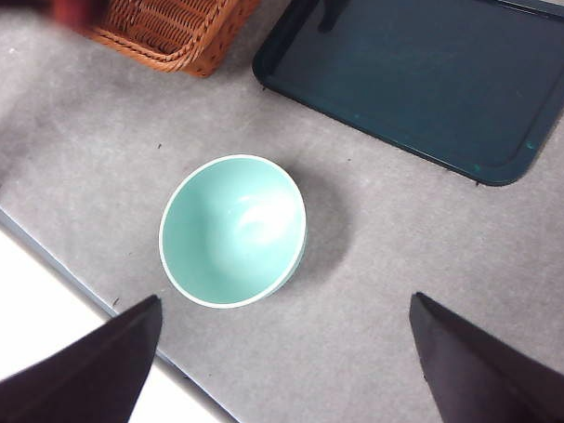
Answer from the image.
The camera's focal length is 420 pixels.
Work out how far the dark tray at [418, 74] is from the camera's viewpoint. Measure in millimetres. ~363 millimetres
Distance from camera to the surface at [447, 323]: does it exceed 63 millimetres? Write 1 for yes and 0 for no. 1
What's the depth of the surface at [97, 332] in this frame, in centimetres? ~9.9 centimetres
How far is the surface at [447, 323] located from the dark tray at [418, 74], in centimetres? ~31.0 centimetres
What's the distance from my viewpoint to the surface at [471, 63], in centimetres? ~35.1 centimetres
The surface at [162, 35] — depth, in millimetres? ~464 millimetres
